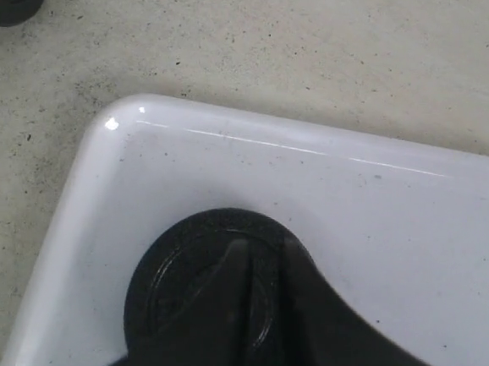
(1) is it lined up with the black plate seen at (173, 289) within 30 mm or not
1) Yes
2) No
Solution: 2) No
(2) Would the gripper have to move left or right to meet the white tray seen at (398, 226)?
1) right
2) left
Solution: 1) right
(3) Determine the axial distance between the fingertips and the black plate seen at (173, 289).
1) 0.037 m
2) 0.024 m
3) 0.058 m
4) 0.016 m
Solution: 3) 0.058 m
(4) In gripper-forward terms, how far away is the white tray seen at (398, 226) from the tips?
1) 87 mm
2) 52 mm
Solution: 1) 87 mm
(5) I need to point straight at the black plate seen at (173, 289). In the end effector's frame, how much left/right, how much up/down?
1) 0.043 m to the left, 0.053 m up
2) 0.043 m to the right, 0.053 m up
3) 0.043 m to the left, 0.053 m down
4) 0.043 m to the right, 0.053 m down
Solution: 3) 0.043 m to the left, 0.053 m down
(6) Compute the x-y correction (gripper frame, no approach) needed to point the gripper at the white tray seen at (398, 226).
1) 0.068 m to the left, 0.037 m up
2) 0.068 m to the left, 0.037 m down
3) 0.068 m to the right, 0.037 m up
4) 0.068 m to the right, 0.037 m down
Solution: 4) 0.068 m to the right, 0.037 m down
